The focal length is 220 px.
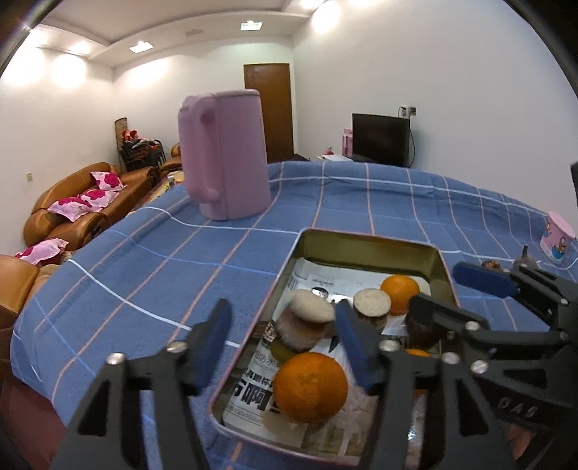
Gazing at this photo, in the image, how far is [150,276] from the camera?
239mm

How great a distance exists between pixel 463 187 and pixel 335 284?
1.271 ft

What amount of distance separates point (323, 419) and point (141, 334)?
17.4 cm

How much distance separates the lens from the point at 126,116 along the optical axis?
287.7 cm

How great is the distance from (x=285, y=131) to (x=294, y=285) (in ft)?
14.63

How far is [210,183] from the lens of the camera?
328 mm

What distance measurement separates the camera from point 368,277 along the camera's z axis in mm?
225

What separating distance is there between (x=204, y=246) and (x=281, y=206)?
166mm

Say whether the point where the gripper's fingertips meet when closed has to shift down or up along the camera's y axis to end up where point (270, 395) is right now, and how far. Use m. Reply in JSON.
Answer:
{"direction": "down", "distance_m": 0.068}

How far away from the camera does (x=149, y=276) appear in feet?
0.78

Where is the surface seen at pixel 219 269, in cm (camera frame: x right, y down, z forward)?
(-7.3, 2.6, 24.7)

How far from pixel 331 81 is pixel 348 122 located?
716 millimetres

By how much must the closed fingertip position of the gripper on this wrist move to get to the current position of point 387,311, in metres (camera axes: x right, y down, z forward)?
(0.081, 0.015, 0.021)

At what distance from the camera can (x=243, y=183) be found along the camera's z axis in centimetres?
34.8

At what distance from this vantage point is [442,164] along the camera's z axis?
1.16 meters

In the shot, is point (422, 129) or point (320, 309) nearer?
point (320, 309)

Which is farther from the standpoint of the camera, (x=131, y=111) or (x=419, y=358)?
(x=131, y=111)

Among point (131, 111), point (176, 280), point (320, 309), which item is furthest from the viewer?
point (131, 111)

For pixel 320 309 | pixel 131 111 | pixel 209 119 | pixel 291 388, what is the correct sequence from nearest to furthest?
pixel 291 388
pixel 320 309
pixel 209 119
pixel 131 111

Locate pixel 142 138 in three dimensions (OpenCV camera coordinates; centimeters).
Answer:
(-242.4, -188.0, 292.3)

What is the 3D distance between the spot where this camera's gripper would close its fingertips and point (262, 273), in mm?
110

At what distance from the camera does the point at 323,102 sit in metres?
2.66

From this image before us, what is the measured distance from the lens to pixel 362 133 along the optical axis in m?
1.77

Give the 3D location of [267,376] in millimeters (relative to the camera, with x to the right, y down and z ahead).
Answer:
(-11, 93, 139)

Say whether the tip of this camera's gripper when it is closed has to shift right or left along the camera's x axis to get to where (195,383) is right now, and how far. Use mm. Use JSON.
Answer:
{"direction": "left", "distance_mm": 29}

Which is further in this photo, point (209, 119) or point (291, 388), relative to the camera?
point (209, 119)

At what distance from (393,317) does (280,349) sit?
110mm
